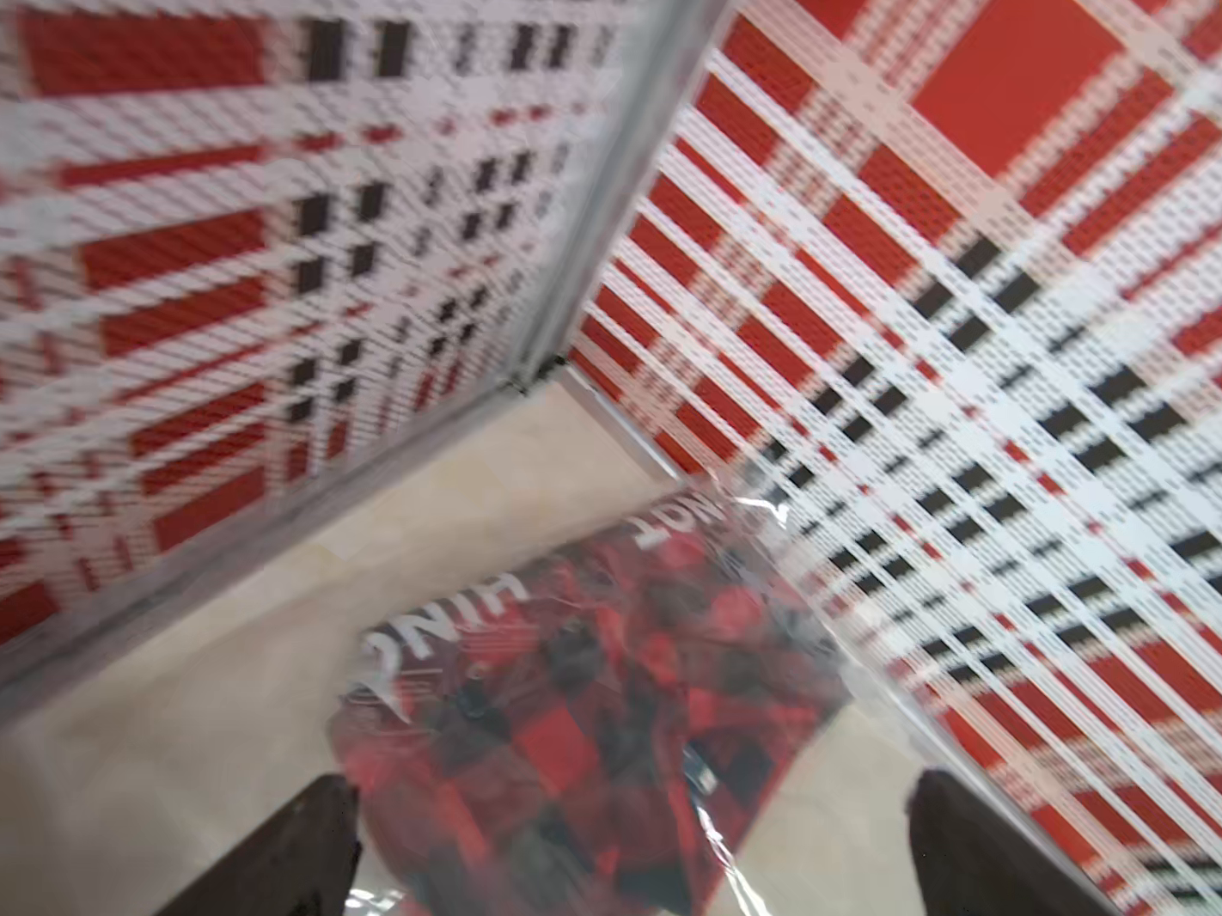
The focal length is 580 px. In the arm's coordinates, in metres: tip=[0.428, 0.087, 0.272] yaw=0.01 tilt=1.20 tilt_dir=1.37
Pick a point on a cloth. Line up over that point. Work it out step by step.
Cloth: at (613, 701)
Going straight down, the gripper lands at: (373, 914)
Error right in the image ≈ 0.123 m
Error up in the image ≈ 0.112 m
Image right, in the arm's axes = (cos(yaw), sin(yaw)) = (cos(0.01), sin(0.01)) = (1.000, 0.010)
Image up, in the arm's axes = (-sin(yaw), cos(yaw)) = (-0.010, 1.000)
Move = error right * image right + error up * image up = 0.123 * (1.000, 0.010) + 0.112 * (-0.010, 1.000) = (0.122, 0.113) m
New position = tip + move = (0.428, 0.087) + (0.122, 0.113) = (0.550, 0.200) m
Length of the move = sqrt(0.122^2 + 0.113^2) = 0.166 m
Lined up to begin with (within 0.02 m)? 0.166 >= 0.02, so no
